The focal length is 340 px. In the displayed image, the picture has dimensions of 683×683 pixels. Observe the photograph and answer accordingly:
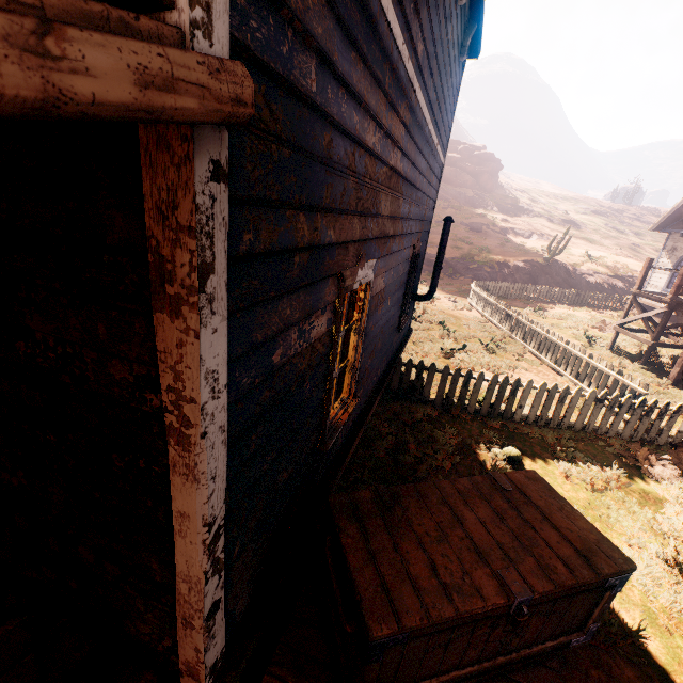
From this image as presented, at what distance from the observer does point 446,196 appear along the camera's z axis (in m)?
40.9

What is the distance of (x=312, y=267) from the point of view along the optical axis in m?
2.04

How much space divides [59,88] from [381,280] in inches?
147

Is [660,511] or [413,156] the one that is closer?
[413,156]

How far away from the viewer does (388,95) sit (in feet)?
8.71

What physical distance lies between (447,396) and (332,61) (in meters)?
6.74

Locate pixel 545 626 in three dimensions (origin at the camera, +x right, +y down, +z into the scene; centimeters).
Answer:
(147, 205, 246)

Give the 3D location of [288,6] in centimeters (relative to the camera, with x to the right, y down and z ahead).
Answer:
(-19, -123, 125)

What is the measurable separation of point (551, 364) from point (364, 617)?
1091 centimetres

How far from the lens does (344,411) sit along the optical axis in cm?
363

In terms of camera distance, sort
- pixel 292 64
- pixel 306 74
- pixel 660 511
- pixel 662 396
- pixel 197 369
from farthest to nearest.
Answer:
pixel 662 396 > pixel 660 511 > pixel 306 74 > pixel 292 64 > pixel 197 369

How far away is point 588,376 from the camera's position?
931 centimetres

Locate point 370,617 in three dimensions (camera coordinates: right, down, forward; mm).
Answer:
(163, 1530, 1894)

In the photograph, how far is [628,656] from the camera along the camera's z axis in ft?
11.1

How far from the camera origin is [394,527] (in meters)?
2.46

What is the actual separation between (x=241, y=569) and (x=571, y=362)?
10.8 metres

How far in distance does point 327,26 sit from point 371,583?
2.96 meters

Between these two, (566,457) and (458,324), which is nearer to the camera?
(566,457)

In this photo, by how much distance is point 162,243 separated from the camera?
3.60 feet

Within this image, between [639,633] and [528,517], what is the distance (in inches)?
106

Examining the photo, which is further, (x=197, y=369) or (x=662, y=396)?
(x=662, y=396)

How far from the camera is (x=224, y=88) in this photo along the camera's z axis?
2.76 ft

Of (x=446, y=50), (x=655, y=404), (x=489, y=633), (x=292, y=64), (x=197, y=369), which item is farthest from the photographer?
(x=655, y=404)
